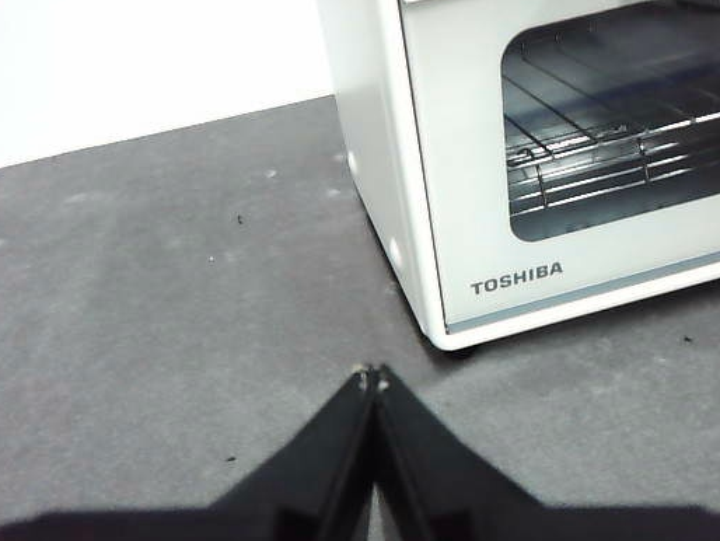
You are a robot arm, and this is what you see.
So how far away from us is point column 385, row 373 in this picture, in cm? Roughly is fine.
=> 13 cm.
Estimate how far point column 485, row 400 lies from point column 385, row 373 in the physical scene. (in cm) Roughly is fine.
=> 17 cm.
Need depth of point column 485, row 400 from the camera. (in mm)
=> 282 mm.
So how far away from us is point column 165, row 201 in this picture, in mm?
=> 533 mm.
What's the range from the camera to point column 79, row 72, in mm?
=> 650 mm.
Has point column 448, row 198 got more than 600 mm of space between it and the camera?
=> No.
